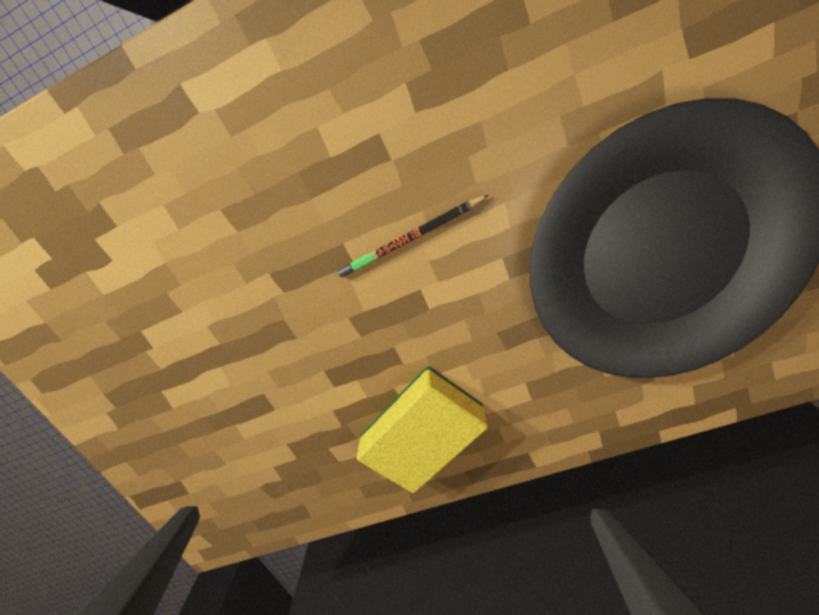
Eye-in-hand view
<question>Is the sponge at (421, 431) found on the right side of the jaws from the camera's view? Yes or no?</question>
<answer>yes</answer>
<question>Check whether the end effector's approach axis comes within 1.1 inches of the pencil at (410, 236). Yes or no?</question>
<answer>yes</answer>
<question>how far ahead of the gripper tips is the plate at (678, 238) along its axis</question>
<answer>In the pointing direction, the distance still to close between the jaws and the plate at (678, 238) is 24.9 centimetres.</answer>
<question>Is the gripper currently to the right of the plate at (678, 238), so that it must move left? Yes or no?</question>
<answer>no</answer>
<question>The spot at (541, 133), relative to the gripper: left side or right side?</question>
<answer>To bring the tool in line with the spot at (541, 133), nudge it right.</answer>
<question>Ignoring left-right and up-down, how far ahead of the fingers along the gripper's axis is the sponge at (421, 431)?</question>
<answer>Counting only the direction the gripper points, the sponge at (421, 431) is ahead of the jaw tips by 23.2 centimetres.</answer>
